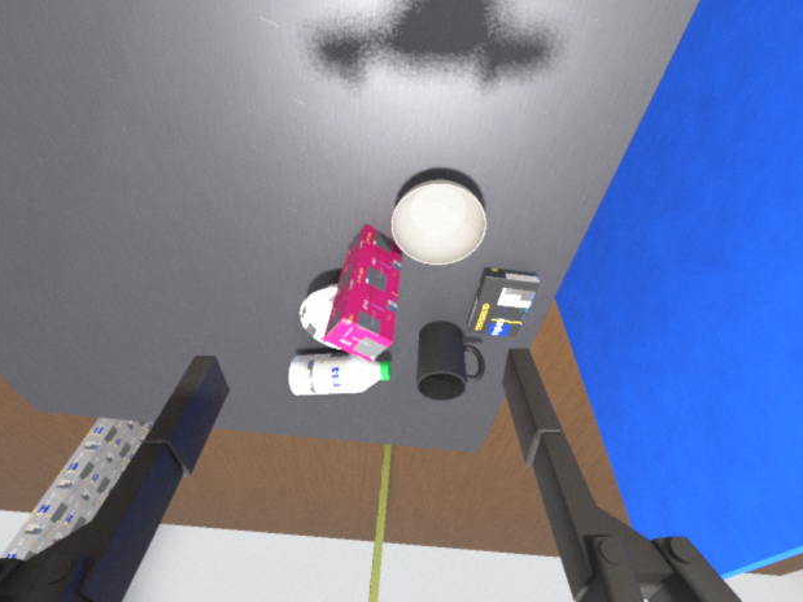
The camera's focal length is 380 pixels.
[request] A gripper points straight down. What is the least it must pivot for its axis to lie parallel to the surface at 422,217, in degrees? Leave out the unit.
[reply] 90
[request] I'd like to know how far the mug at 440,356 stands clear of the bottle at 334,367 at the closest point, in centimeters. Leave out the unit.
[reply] 5.7
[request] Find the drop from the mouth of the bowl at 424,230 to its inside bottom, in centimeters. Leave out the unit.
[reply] 3.6
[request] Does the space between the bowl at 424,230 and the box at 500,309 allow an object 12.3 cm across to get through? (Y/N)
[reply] N
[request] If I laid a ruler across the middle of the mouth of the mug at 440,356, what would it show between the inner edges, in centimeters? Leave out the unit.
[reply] 6.7
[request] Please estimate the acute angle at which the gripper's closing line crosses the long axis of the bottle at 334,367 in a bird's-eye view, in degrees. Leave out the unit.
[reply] 8
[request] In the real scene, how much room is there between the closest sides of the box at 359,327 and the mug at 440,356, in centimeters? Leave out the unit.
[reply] 12.7
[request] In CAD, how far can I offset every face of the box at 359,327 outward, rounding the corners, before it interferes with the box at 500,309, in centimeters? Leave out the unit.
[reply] 11.4
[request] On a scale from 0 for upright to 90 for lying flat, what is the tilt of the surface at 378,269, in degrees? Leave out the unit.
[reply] 0
